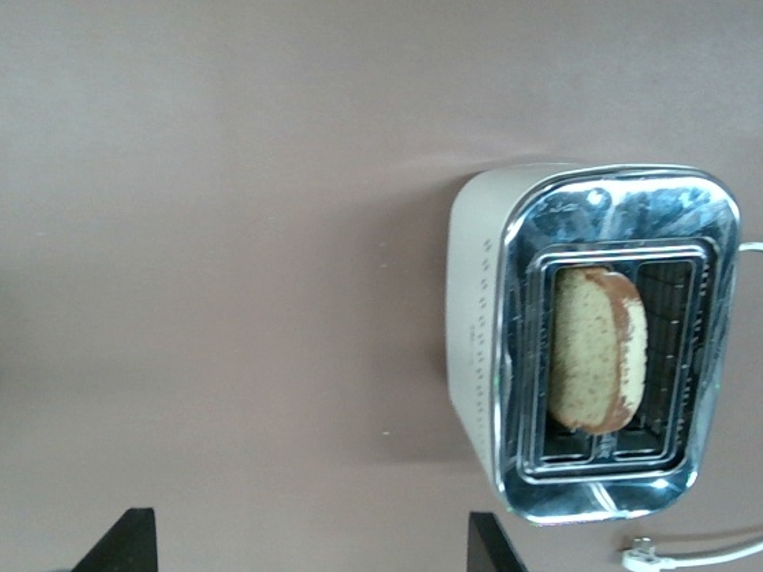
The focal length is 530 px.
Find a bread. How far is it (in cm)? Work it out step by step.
Position in the image: (599, 318)
Endpoints: (594, 433), (602, 267)
Apparent size = sqrt((602 - 594)**2 + (433 - 267)**2) = 166 px
True size ~ 10.5 cm
Distance from the camera = focal length * true size / apparent size = 530 * 10.5 / 166 = 33.5 cm
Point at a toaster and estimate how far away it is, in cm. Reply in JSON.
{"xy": [657, 225], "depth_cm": 31.8}
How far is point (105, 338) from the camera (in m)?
0.517
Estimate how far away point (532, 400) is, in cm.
35.6
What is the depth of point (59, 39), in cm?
43.8
